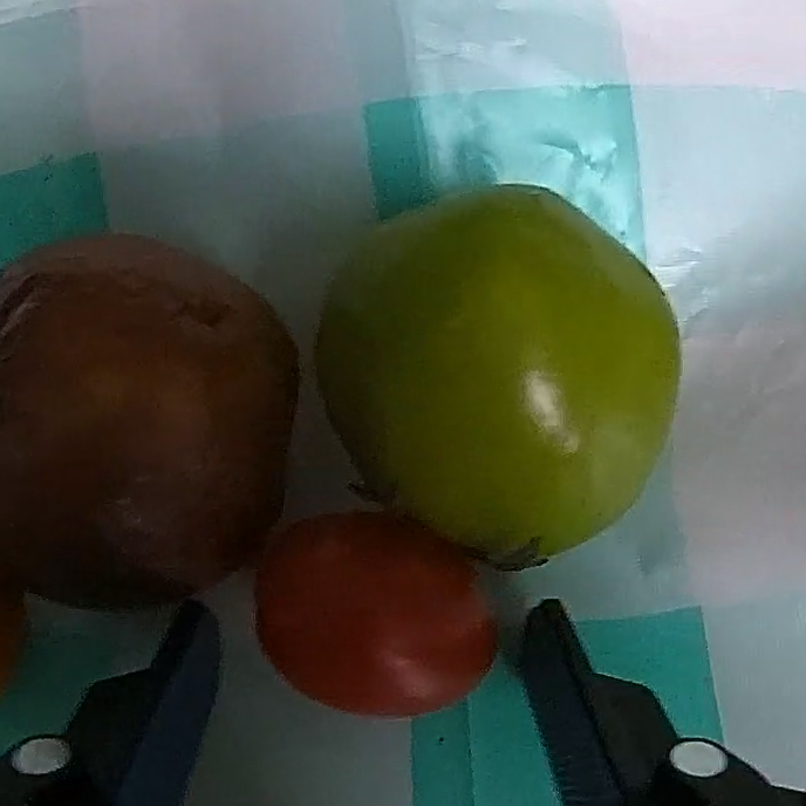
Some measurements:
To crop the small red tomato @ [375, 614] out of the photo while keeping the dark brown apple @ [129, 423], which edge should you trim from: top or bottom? bottom
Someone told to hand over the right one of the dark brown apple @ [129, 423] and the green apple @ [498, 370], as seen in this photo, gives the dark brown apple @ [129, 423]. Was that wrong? yes
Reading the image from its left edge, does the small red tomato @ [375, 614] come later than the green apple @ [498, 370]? no
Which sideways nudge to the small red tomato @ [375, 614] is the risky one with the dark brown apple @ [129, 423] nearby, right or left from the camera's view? left
